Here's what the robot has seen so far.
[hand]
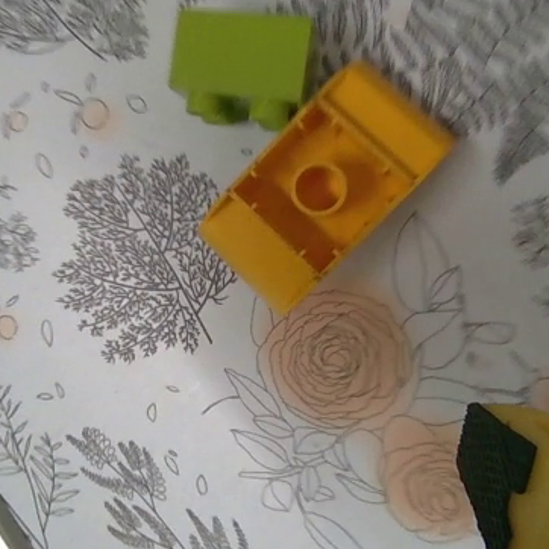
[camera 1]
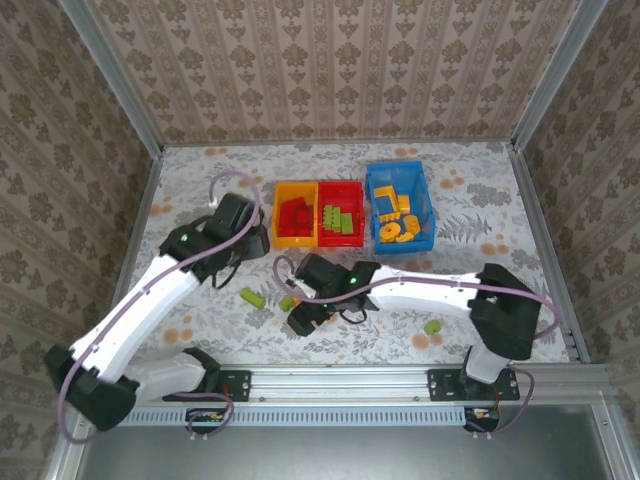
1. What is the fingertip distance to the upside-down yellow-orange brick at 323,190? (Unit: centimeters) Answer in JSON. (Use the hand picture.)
{"value_cm": 7.1}
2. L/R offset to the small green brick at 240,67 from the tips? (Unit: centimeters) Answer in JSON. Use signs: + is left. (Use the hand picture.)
{"left_cm": -0.9}
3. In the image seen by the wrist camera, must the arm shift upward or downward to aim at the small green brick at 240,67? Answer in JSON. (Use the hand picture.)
{"value": "up"}
